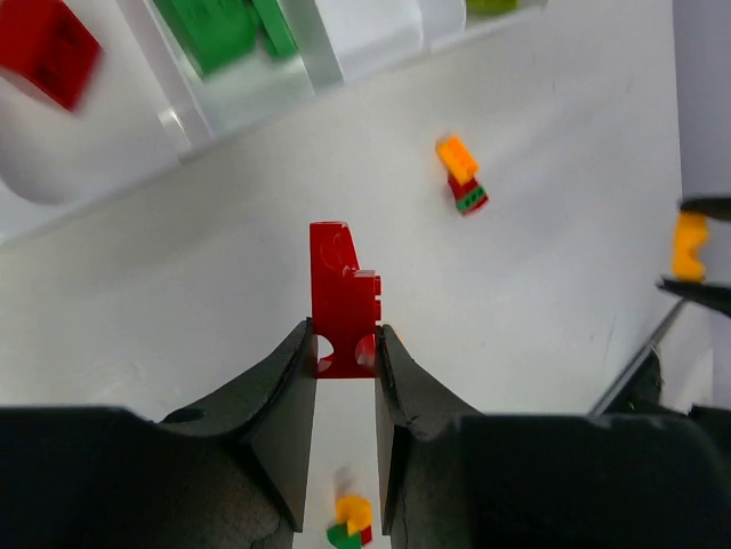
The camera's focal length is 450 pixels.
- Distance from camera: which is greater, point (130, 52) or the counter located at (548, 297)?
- I'd go with the counter located at (548, 297).
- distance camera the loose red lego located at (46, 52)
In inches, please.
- Close to 6.4 in.
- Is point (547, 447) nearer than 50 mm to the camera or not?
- Yes.
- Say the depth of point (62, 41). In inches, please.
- The depth is 6.6 in.
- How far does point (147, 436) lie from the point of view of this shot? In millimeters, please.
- Estimated at 41 mm.
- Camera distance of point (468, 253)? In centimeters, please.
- Looks like 36.6 cm.
